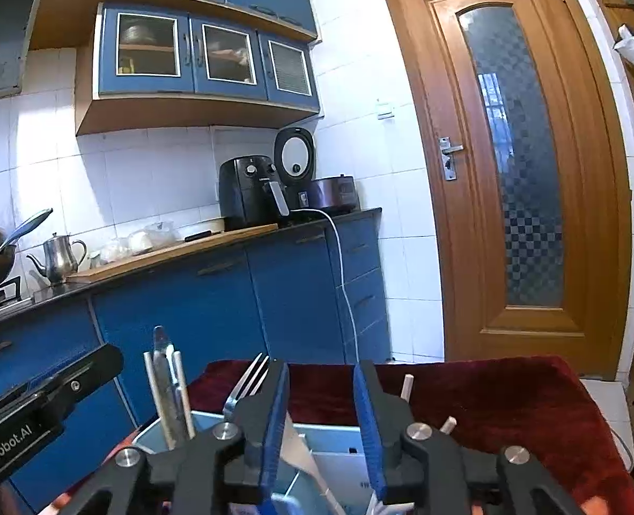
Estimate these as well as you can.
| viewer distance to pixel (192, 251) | 77 cm |
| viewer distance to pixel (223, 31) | 108 cm |
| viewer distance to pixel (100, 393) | 57 cm |
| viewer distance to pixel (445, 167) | 125 cm |
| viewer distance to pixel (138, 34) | 82 cm |
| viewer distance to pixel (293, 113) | 149 cm |
